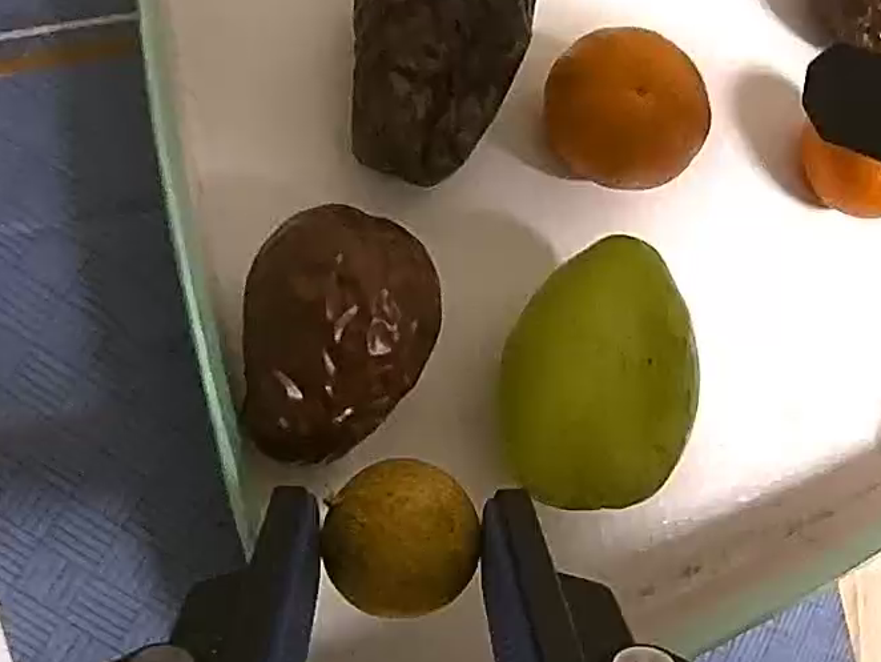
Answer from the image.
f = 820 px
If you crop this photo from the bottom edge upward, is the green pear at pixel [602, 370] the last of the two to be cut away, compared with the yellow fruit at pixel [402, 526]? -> Yes.
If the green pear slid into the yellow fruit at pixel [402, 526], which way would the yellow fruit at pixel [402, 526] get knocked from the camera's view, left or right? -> Left.
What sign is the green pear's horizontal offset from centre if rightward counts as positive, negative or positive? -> Positive.
